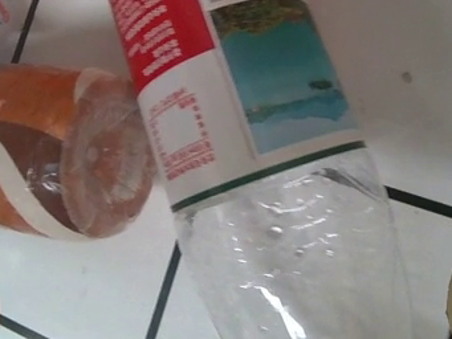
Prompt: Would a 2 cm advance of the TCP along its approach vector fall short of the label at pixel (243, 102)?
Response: Yes.

